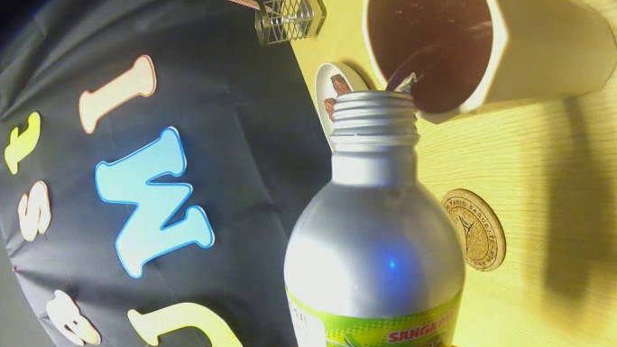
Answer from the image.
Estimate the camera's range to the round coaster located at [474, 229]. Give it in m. roughly 0.255 m
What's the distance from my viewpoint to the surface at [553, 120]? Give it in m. roughly 0.145 m
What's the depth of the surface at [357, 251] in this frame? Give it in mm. roughly 76 mm
